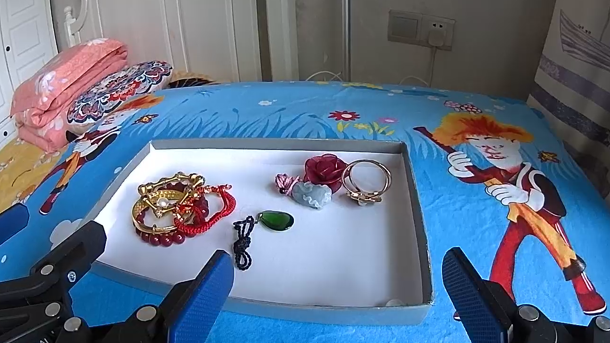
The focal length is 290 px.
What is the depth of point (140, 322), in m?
0.060
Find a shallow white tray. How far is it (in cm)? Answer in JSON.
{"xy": [349, 262], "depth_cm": 21.2}
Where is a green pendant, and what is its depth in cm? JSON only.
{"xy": [275, 219], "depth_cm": 23.5}
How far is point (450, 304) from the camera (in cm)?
18.3
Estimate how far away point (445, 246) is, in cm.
22.4
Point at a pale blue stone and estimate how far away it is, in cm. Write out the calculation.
Position in the image: (314, 196)
Opposite edges: (291, 191), (331, 199)
Apparent span = sqrt((331 - 291)^2 + (199 - 191)^2) = 41 px
Physical span: about 3.7 cm
Depth = focal length * physical span / apparent span = 290 * 3.7 / 41 = 26.2 cm
